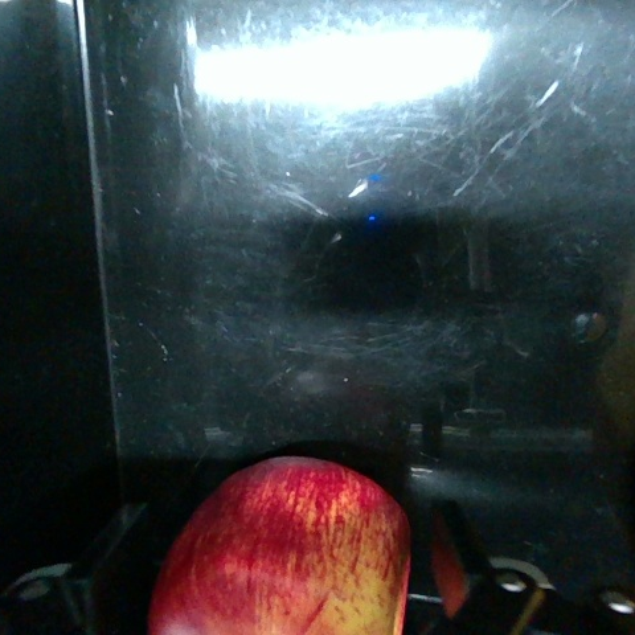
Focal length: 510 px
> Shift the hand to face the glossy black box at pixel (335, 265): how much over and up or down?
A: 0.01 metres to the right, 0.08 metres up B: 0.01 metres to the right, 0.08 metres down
A
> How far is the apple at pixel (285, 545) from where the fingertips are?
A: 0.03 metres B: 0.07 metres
A
